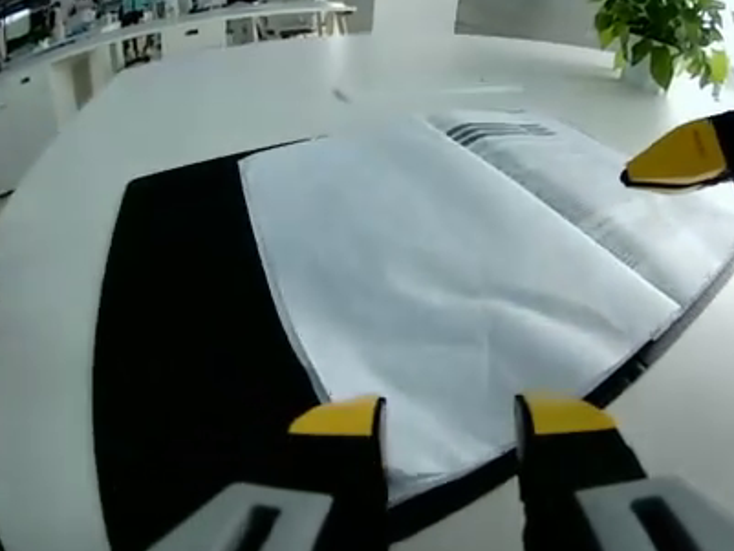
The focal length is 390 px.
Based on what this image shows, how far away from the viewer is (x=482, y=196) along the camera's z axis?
25.5 cm

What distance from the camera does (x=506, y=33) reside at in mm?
2733

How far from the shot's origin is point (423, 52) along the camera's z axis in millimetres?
717

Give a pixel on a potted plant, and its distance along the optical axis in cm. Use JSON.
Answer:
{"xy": [661, 15], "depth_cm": 48.9}

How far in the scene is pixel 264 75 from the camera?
557 millimetres

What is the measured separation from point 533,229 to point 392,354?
125 mm

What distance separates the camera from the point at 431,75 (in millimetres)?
552

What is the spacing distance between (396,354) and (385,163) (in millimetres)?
178

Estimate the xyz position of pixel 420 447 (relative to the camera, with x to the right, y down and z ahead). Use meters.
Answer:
(0.017, 0.067, 0.137)

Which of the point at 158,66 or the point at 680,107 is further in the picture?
the point at 158,66

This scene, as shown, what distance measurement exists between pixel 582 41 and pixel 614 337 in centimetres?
299.1

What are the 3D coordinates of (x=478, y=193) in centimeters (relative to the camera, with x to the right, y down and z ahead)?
(7.8, -5.8, 25.9)

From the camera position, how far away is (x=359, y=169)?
295 mm

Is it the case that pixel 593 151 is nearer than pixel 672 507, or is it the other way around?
pixel 672 507

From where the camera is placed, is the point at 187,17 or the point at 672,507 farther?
the point at 187,17

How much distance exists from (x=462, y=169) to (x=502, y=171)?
33 mm

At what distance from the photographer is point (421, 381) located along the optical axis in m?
0.159

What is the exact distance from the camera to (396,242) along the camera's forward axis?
0.227 meters
